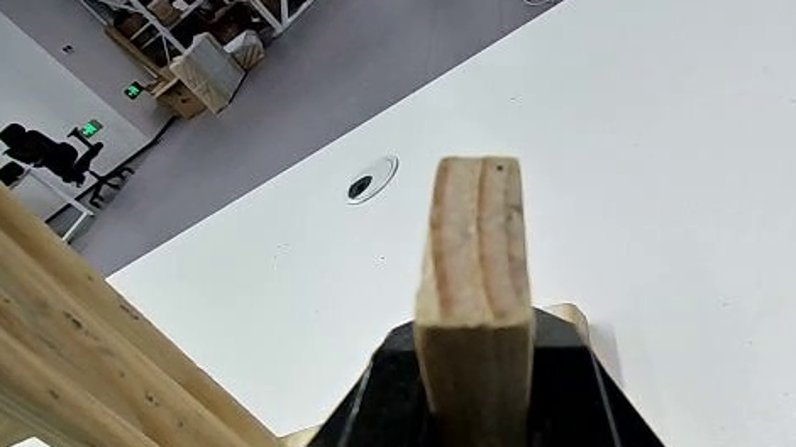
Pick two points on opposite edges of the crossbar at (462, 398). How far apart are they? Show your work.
Real span ≈ 1.3 cm
Opposite edges: (427, 398), (529, 398)
Apparent span = 529 - 427 = 102 px
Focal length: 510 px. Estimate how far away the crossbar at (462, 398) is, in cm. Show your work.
Depth = focal length * real span / apparent span = 510 * 1.3 / 102 = 6.5 cm
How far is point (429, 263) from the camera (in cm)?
6.4
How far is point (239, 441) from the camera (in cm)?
16.6
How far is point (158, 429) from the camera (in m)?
0.14
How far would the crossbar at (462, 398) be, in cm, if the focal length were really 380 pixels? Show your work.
Depth = focal length * real span / apparent span = 380 * 1.3 / 102 = 4.8 cm
